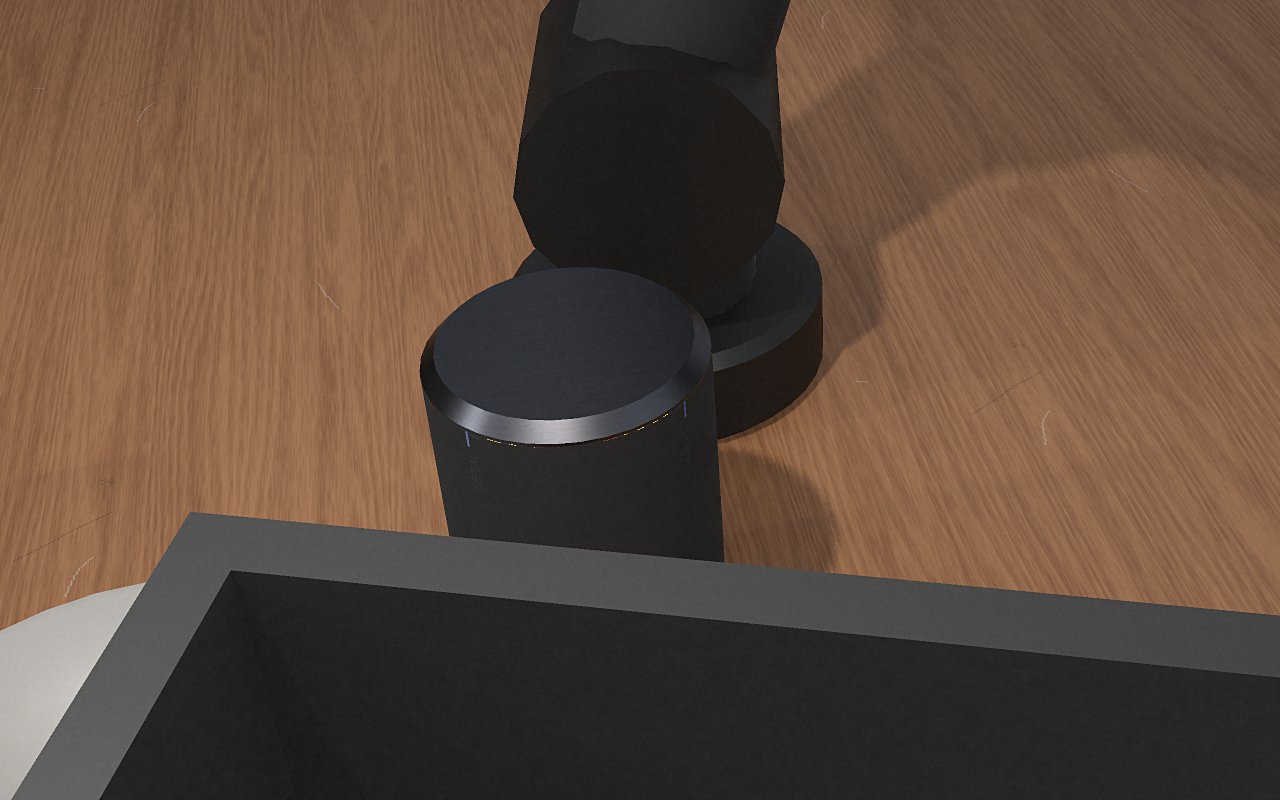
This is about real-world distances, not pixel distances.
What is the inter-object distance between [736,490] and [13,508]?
9.33 inches

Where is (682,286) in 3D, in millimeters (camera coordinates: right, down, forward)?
(13, -35, 560)

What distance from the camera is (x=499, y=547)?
0.228 m

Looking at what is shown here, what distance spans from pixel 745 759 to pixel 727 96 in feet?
1.048

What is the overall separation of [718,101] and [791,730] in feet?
1.059

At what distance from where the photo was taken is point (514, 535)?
0.448 meters

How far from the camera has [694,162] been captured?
20.97 inches

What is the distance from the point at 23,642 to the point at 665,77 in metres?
0.243

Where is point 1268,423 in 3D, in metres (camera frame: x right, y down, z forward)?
(0.202, 0.008, 0.579)

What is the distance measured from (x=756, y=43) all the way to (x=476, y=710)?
1.104 ft

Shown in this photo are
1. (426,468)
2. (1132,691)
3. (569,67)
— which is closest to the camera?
(1132,691)

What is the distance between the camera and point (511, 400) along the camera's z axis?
1.427 feet

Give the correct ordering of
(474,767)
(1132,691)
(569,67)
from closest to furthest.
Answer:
(1132,691)
(474,767)
(569,67)

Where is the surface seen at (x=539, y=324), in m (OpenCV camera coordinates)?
(-0.026, -0.019, 0.460)

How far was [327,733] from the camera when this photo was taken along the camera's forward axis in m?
0.244

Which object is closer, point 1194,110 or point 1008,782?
point 1008,782

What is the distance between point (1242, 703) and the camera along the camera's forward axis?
204mm

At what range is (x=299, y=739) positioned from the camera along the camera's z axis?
0.246m

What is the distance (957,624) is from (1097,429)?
0.388 meters

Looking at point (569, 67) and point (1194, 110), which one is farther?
point (1194, 110)

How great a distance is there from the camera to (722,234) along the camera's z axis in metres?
0.548

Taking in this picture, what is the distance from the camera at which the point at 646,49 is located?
52.4 cm

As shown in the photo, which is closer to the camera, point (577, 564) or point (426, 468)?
point (577, 564)
